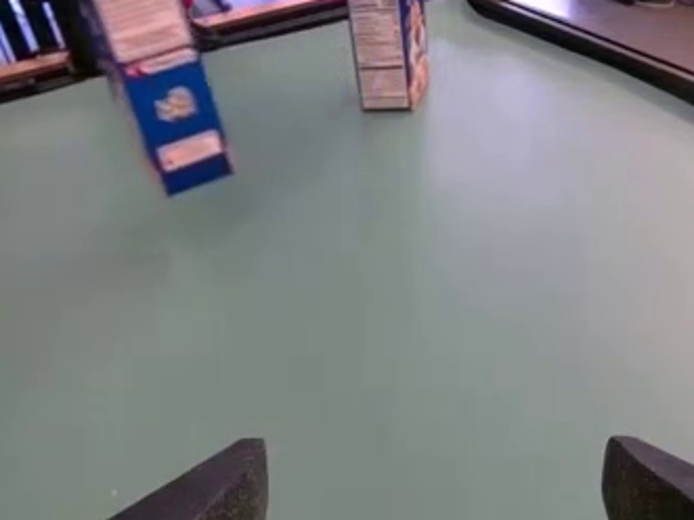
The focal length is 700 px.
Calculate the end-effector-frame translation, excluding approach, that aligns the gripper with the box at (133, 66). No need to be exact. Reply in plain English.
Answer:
Go 5 inches to the left and 3 inches up.
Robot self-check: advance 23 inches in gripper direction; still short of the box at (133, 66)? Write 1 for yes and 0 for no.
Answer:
0
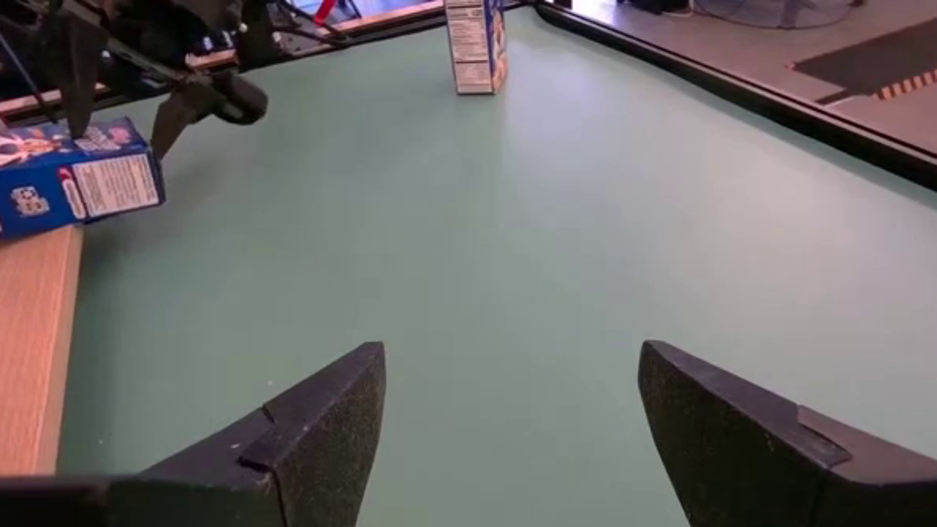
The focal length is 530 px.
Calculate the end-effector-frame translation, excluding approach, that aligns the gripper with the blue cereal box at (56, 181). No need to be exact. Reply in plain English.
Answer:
Go 11 inches to the left and 0 inches up.
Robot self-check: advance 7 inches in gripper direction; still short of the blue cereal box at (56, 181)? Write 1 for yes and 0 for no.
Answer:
1
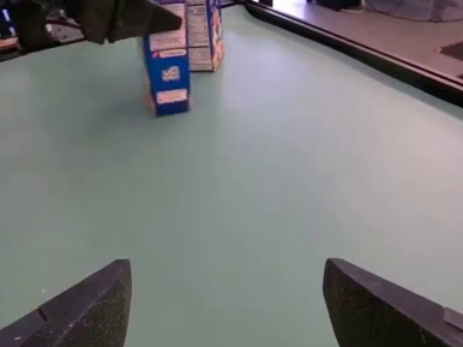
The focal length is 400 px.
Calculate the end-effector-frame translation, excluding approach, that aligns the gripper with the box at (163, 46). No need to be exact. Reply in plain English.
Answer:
Go 2 inches to the left and 3 inches up.
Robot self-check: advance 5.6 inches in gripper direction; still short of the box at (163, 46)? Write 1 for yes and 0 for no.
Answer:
1
